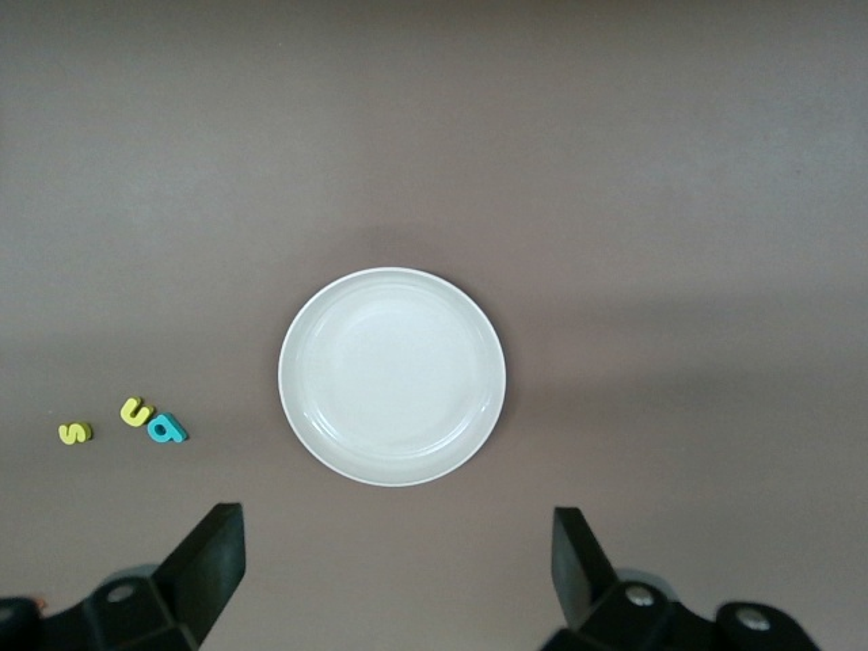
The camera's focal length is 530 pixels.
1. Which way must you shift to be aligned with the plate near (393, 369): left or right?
left
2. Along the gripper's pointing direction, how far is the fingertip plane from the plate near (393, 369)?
about 31.7 cm
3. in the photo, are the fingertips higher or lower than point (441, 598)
higher
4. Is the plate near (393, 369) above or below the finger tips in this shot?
above
